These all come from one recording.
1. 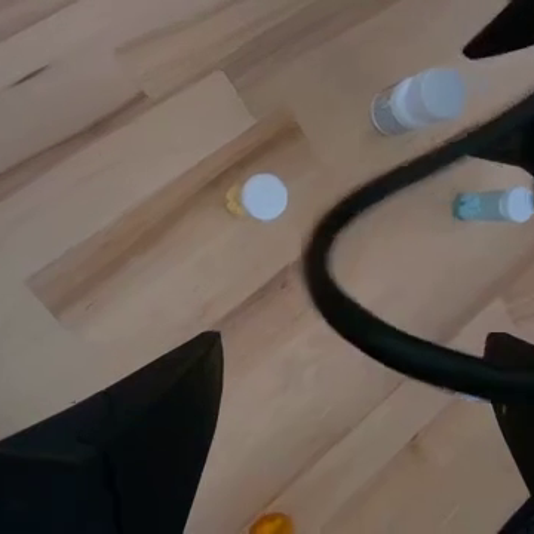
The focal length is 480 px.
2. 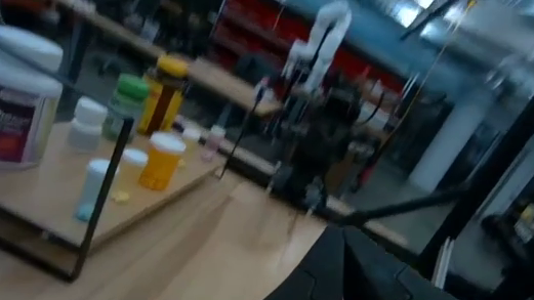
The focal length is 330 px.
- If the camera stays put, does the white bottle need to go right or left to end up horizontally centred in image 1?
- Left.
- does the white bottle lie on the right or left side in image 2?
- Left.
